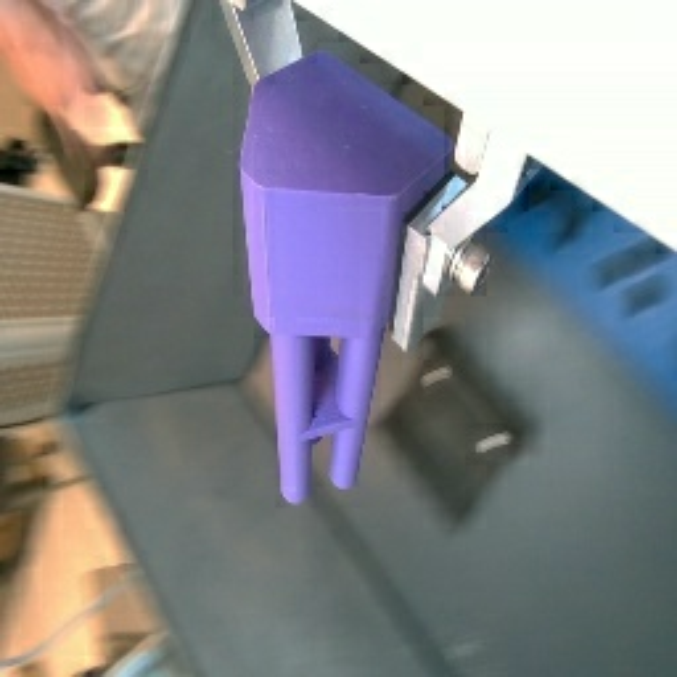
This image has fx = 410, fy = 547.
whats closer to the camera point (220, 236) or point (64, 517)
point (220, 236)

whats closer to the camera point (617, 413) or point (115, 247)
point (617, 413)

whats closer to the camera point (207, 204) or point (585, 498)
point (585, 498)

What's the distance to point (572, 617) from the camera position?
15.7 in

